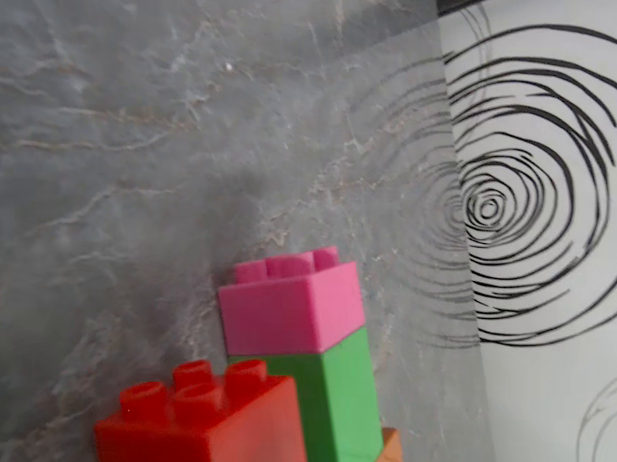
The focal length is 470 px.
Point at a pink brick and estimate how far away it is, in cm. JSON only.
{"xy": [294, 299], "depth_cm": 11.9}
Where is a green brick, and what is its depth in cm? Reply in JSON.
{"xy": [336, 383], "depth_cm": 12.2}
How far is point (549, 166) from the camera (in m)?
0.49
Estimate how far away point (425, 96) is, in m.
0.37
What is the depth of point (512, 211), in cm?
51.6
